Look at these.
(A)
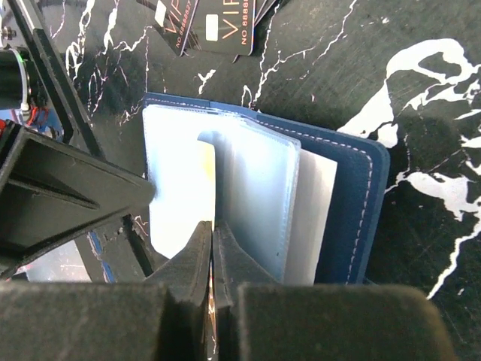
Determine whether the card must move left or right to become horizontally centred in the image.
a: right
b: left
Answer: b
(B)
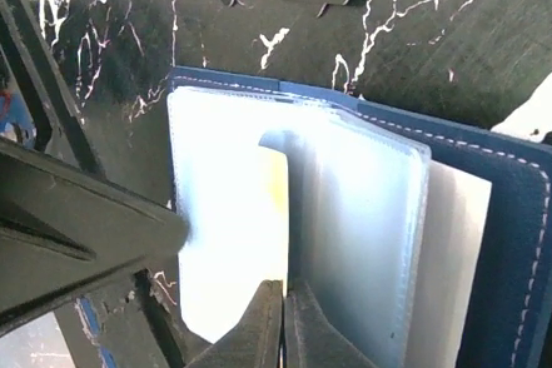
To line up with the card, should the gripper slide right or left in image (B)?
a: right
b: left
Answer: a
